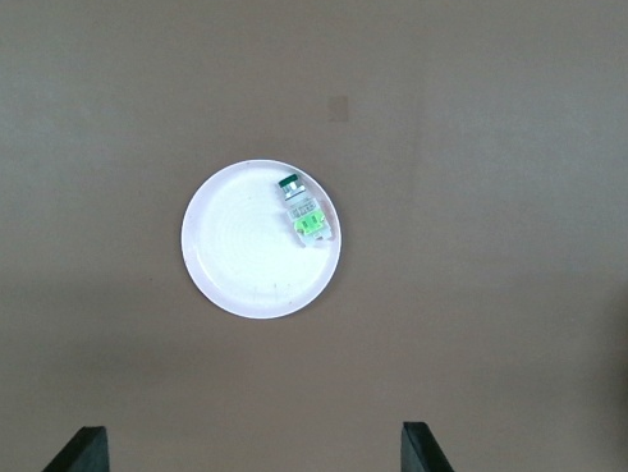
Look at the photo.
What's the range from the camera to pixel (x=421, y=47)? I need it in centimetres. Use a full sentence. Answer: The depth of pixel (x=421, y=47) is 58.0 cm.
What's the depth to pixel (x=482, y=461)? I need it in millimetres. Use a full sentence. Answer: The estimated depth of pixel (x=482, y=461) from the camera is 612 mm.
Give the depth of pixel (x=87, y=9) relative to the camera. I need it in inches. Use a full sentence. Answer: Pixel (x=87, y=9) appears at a camera distance of 22.2 in.
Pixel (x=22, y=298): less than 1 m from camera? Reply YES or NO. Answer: YES.
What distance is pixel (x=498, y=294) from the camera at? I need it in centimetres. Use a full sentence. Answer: Seen from the camera, pixel (x=498, y=294) lies at a depth of 60.1 cm.
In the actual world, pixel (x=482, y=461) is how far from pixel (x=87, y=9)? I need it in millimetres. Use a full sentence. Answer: The straight-line distance between pixel (x=482, y=461) and pixel (x=87, y=9) is 718 mm.
